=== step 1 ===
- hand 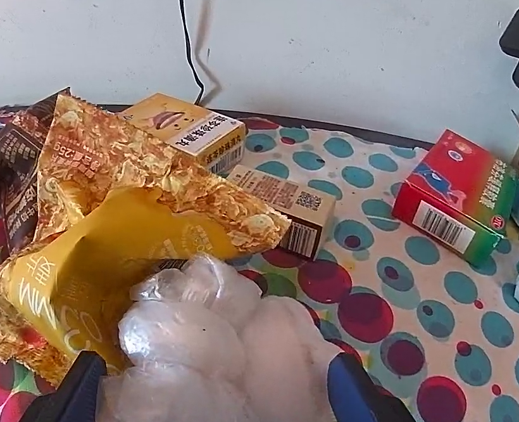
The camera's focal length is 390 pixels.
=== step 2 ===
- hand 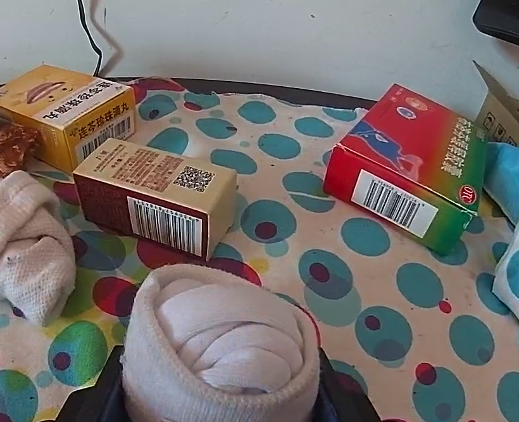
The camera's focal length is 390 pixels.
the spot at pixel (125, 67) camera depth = 0.310 m
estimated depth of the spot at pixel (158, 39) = 0.297 m
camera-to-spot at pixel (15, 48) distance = 0.276 m
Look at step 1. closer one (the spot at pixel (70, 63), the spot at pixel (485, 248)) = The spot at pixel (485, 248)
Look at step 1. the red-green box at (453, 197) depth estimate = 0.231 m
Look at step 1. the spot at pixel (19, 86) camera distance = 0.357 m
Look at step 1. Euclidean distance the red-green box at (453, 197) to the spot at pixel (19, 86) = 0.433 m
